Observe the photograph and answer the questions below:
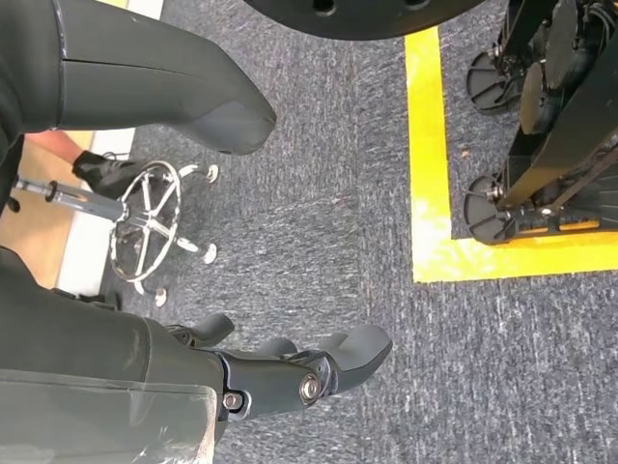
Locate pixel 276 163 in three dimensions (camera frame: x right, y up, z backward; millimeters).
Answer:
(-76, 156, -957)

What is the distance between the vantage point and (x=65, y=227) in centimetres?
128.3

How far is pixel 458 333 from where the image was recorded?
24.17 inches

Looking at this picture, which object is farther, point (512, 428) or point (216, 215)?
point (216, 215)

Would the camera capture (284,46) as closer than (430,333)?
No

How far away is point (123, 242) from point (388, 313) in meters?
0.92

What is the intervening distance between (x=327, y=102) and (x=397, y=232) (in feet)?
1.15

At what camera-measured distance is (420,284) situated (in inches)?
26.34

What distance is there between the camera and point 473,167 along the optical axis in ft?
2.18

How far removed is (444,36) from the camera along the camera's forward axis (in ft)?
2.48

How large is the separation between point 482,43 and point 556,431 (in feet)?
1.92

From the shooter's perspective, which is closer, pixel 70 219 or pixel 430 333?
pixel 430 333

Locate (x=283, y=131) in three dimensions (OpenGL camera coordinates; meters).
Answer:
(-0.061, 0.232, -0.969)

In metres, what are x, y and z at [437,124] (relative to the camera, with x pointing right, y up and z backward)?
(0.215, 0.181, -0.720)

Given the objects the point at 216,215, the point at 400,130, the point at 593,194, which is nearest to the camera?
the point at 593,194

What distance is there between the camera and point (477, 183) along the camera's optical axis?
25.06 inches

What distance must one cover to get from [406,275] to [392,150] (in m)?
0.23

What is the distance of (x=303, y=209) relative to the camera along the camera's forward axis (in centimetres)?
86.9

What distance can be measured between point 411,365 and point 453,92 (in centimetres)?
45.3

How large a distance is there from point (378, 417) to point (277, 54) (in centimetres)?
86.6

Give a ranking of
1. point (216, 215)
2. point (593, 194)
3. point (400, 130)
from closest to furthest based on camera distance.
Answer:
point (593, 194)
point (400, 130)
point (216, 215)

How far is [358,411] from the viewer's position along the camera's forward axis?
678 millimetres

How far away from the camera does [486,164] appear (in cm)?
65.3
